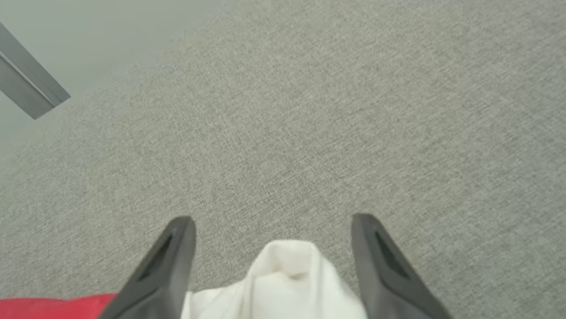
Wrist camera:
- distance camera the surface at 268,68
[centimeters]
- 26.2 centimeters
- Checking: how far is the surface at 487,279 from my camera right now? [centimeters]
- 14.2 centimeters
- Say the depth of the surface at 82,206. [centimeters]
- 23.2 centimeters
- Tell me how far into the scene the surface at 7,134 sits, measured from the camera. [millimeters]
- 638 millimeters
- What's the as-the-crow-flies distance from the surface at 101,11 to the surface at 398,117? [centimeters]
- 54.6 centimeters
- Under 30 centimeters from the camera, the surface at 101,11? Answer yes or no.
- no
